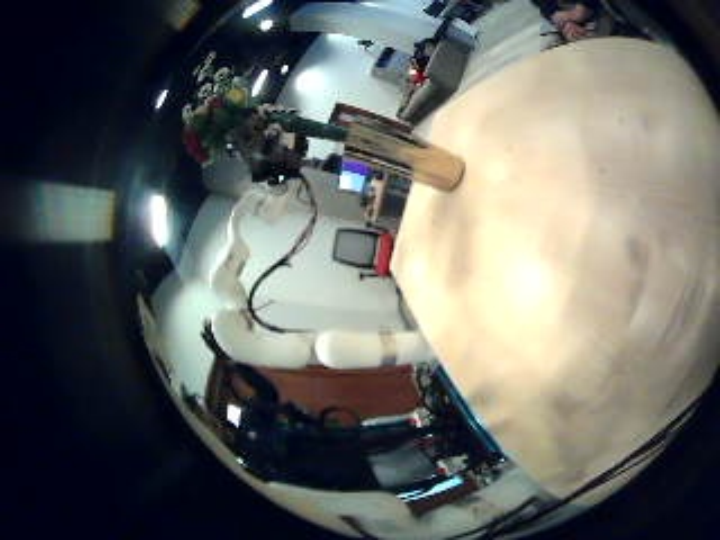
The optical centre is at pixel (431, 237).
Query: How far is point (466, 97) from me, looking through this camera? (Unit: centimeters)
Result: Its depth is about 45.3 centimeters.
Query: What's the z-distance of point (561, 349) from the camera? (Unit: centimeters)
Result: Point (561, 349) sits about 14.8 centimeters away.
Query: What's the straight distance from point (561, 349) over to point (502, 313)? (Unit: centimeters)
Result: Around 10.4 centimeters, point to point.
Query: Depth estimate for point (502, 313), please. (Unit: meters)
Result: Roughly 0.239 meters.
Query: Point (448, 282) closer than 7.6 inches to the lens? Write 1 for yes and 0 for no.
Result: 0
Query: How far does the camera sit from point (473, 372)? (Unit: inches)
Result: Close to 9.9 inches.
